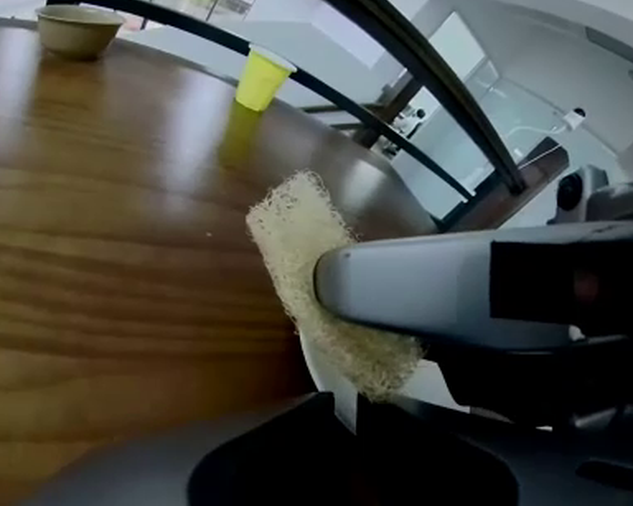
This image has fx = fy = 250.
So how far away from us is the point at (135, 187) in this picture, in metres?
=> 0.152 metres.
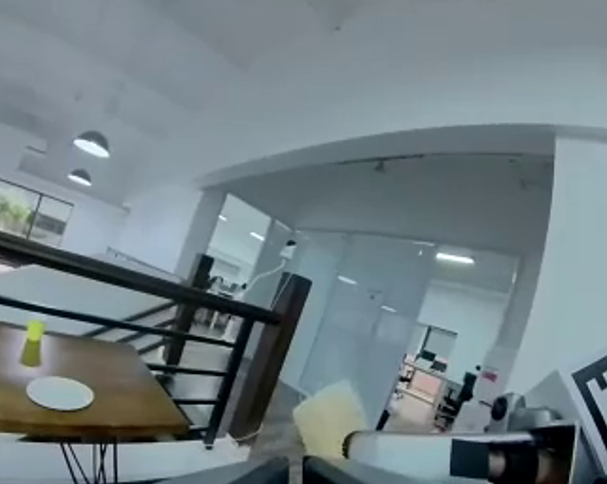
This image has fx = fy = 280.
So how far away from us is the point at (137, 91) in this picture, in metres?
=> 4.210 metres.
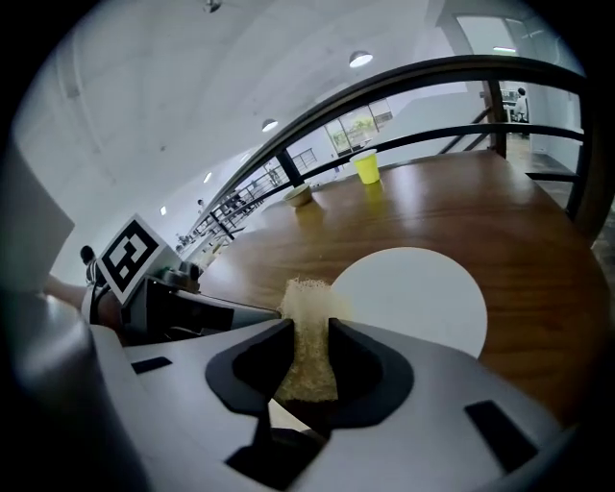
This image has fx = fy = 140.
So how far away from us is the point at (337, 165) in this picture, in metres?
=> 0.619 metres.
